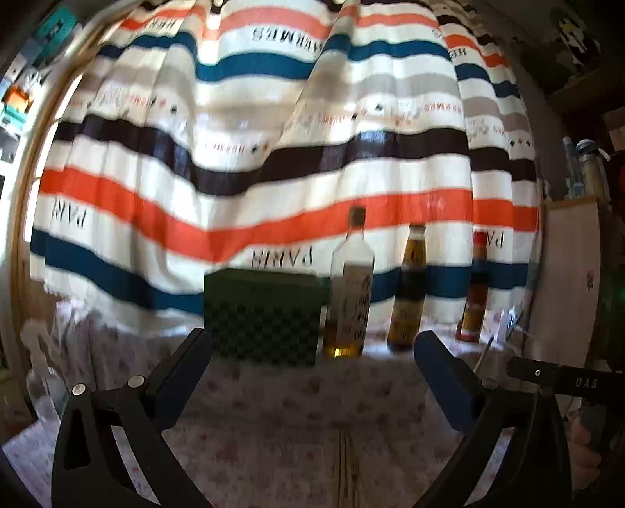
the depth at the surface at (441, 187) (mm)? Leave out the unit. 382
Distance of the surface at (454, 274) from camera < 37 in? yep
